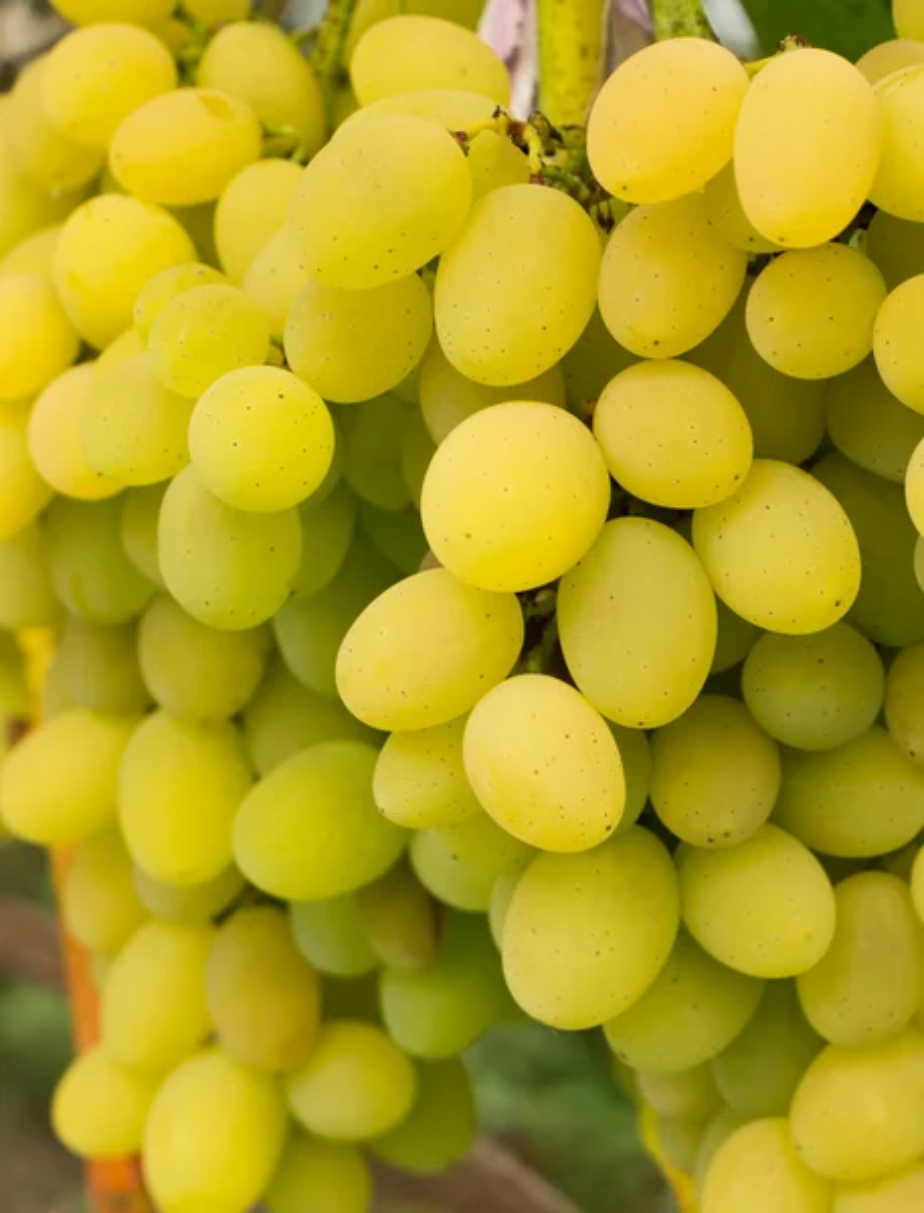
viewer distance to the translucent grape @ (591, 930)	26.7 centimetres
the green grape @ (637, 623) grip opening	2.0 centimetres
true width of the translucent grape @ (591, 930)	2.2 centimetres
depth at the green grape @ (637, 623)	25.0 centimetres
